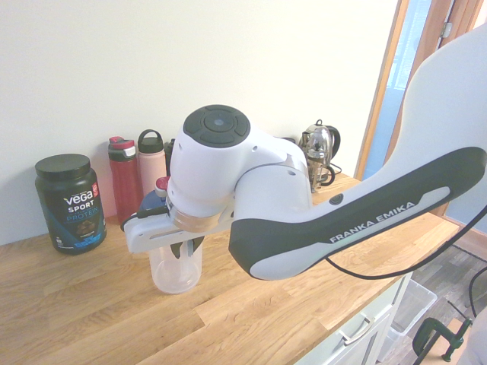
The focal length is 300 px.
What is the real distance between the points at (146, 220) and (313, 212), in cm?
23.9
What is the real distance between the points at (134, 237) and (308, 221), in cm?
25.2
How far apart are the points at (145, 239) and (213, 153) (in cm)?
20.7
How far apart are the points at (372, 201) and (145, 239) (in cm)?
31.5
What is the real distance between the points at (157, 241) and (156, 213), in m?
0.065
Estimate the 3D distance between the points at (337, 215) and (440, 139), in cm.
10.7
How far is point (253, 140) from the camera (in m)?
0.320
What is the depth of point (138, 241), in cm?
42.7
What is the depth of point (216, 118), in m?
0.318
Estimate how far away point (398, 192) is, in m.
0.259
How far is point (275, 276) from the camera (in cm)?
32.1
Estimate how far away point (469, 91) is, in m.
0.246
